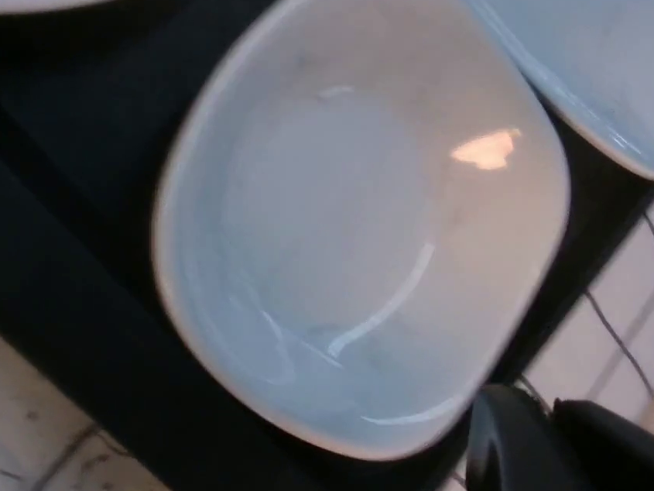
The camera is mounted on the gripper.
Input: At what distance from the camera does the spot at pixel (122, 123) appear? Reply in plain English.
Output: The depth is 18.1 cm.
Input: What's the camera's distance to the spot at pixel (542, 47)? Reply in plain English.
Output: 25.9 cm from the camera.
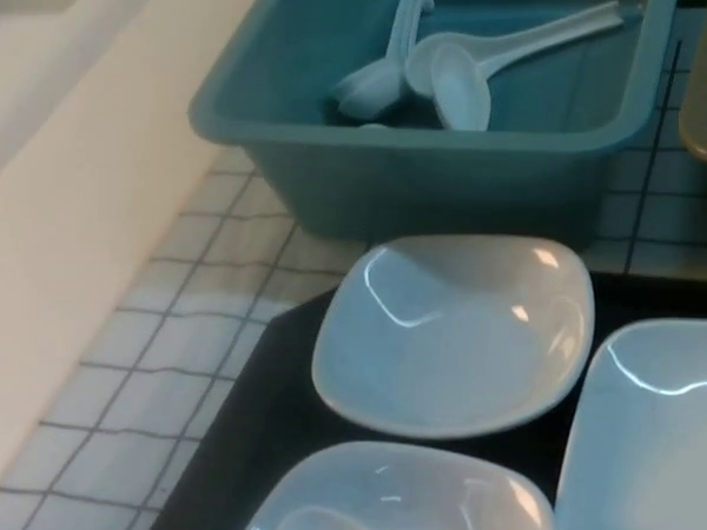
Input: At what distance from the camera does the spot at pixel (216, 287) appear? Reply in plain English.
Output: The depth is 59.9 cm.
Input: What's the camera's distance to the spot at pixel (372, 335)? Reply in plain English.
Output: 52.3 cm from the camera.
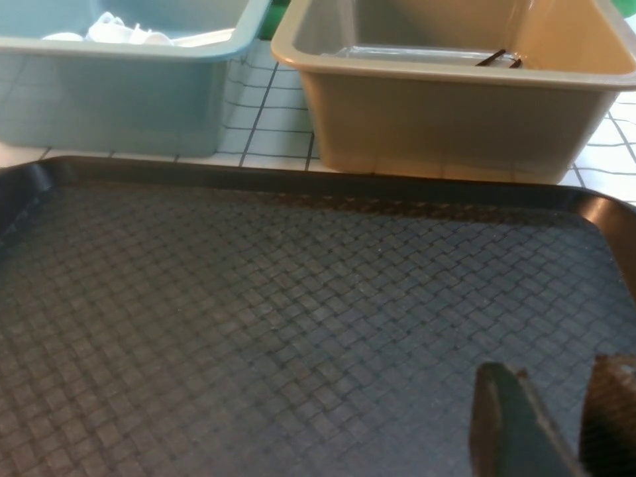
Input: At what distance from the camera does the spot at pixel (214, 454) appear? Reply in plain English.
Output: The depth is 25.5 cm.
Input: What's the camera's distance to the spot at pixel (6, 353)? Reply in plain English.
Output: 30.1 cm from the camera.
